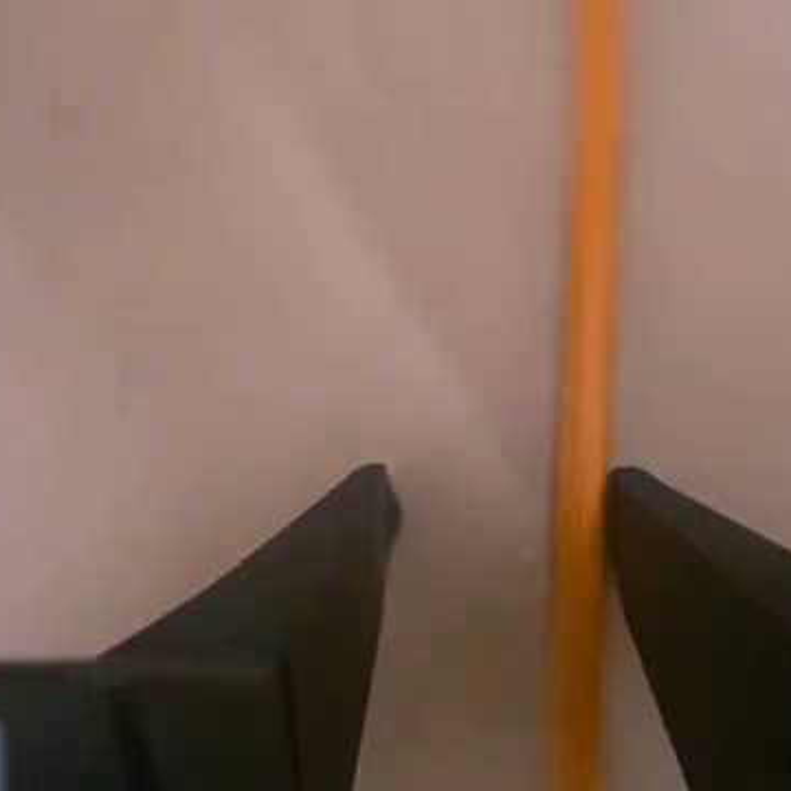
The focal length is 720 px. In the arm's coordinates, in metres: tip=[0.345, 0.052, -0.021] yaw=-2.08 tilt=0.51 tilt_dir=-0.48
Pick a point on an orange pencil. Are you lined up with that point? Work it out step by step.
Orange pencil: at (583, 460)
Where the gripper would land: (501, 515)
Error right in the picture ≈ 0.011 m
Error up in the picture ≈ 0.009 m
Picture right, in the arm's axes = (cos(yaw), sin(yaw)) = (cos(-2.08), sin(-2.08)) = (-0.487, -0.873)
Picture up, in the arm's axes = (-sin(yaw), cos(yaw)) = (0.873, -0.487)
Move = error right × picture right + error up × picture up = 0.011 × (-0.487, -0.873) + 0.009 × (0.873, -0.487) = (0.002, -0.014) m
New position = tip + move = (0.345, 0.052) + (0.002, -0.014) = (0.347, 0.038) m
Length of the move = √(0.002² + (-0.014)²) = 0.014 m
Lined up (within 0.02 m)? 0.014 < 0.02, so yes
